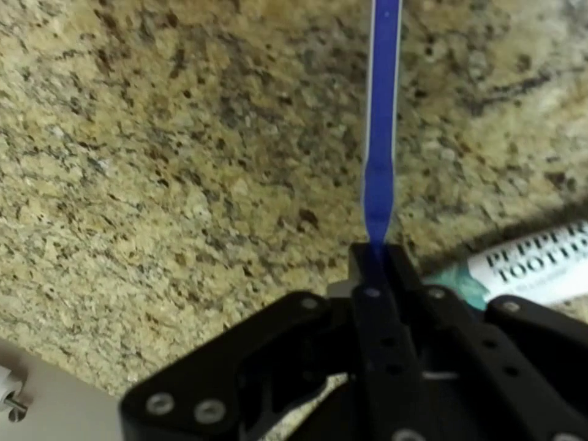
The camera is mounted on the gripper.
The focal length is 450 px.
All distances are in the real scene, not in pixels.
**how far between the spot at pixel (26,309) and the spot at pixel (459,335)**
43.5 centimeters

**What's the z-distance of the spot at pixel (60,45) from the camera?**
25.9 centimeters

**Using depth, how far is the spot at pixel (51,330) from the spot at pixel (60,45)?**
28.2 centimeters

